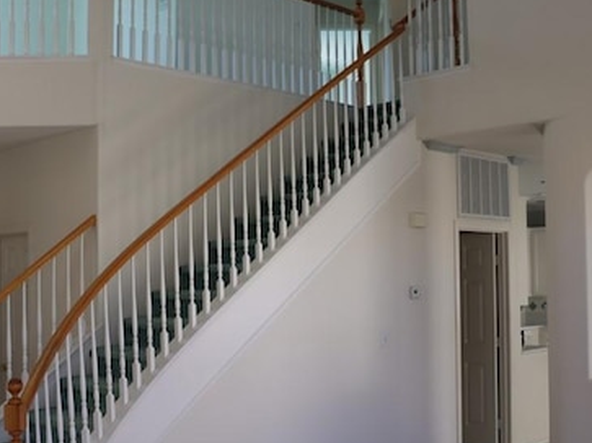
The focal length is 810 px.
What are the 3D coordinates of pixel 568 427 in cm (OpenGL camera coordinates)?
(194, -147, -555)

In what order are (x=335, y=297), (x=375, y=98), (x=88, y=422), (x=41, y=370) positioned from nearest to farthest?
(x=41, y=370) → (x=88, y=422) → (x=335, y=297) → (x=375, y=98)

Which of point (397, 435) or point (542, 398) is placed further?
point (542, 398)

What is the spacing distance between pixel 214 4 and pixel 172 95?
40.1 inches

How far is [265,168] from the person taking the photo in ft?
22.6

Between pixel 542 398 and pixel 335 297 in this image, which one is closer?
pixel 335 297

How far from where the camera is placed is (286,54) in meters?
7.40

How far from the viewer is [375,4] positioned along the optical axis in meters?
11.6

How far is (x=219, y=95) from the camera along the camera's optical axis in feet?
22.2

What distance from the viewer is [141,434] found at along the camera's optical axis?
15.1ft

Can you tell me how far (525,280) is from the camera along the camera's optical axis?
7838mm

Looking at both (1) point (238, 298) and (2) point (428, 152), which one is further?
(2) point (428, 152)

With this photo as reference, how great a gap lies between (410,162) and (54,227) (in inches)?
111

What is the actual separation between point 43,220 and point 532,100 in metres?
3.85

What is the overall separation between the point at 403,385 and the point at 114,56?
3323 mm

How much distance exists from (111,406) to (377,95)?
12.2 feet

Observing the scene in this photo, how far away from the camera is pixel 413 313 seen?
21.2 feet

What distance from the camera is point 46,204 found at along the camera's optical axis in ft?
21.3

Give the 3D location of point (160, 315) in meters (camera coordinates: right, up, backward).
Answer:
(-0.96, -0.68, -5.89)

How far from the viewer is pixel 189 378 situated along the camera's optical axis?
488 cm

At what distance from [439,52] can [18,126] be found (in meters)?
3.31

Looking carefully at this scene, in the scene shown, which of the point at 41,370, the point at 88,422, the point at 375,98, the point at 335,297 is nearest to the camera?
the point at 41,370

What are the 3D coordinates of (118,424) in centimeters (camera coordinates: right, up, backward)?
(-97, -111, -448)
